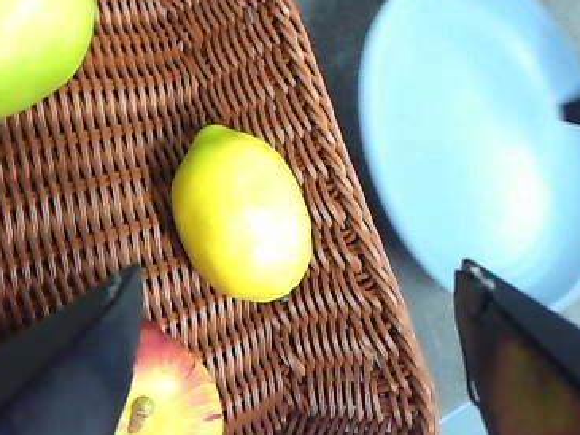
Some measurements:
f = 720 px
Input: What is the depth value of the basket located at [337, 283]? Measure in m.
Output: about 0.333 m
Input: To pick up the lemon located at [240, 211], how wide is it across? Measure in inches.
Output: about 2.2 in
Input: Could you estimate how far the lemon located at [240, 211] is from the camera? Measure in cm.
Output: about 29.3 cm
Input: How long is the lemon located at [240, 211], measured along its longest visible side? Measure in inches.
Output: about 3.1 in
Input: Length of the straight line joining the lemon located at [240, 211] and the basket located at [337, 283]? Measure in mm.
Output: about 68 mm
